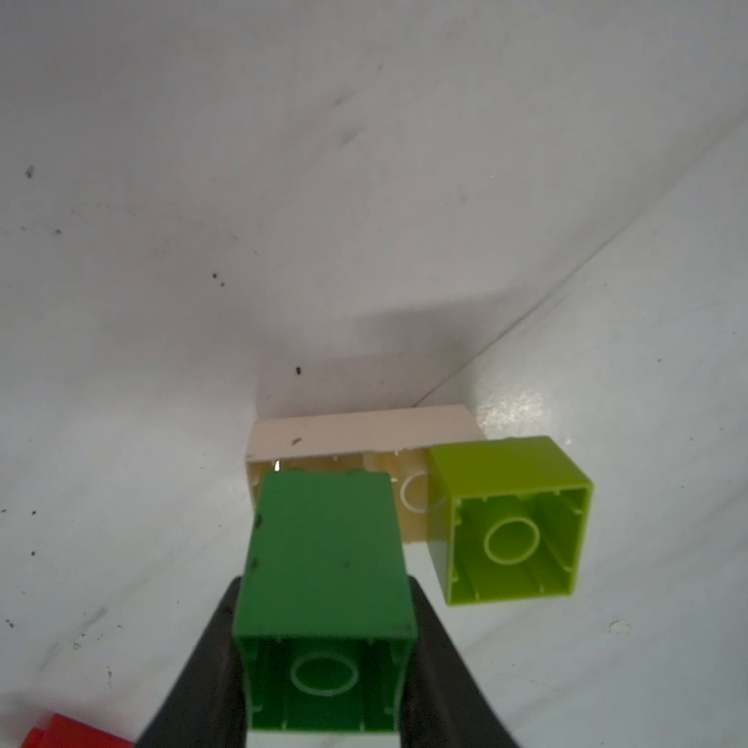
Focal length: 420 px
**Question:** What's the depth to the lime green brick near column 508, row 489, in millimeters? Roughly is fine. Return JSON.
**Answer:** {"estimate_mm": 95}

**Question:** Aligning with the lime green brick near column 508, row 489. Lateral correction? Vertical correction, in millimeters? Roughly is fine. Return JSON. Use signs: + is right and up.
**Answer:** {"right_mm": 41, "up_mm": 22}

